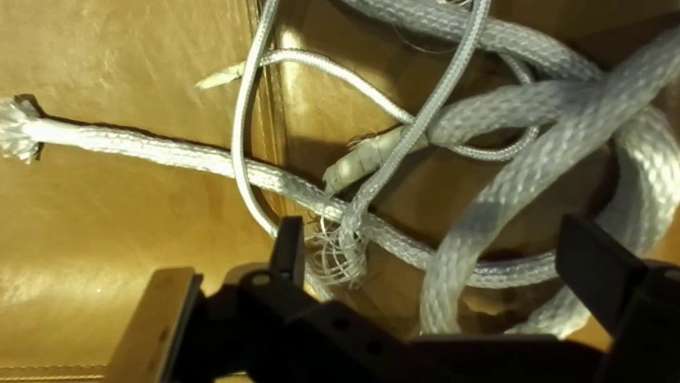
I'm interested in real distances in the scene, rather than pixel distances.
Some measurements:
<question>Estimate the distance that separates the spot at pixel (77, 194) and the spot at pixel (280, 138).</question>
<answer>123 mm.</answer>
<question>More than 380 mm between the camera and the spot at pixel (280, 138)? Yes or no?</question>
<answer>No.</answer>
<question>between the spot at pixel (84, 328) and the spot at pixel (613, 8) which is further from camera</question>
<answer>The spot at pixel (84, 328).</answer>
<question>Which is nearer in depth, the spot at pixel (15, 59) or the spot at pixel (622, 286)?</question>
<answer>The spot at pixel (622, 286).</answer>
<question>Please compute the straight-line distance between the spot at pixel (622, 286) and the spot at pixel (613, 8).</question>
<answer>142 mm.</answer>
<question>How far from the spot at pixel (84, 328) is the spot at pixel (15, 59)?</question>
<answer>157 mm.</answer>
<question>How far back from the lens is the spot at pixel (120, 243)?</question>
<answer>275 mm.</answer>
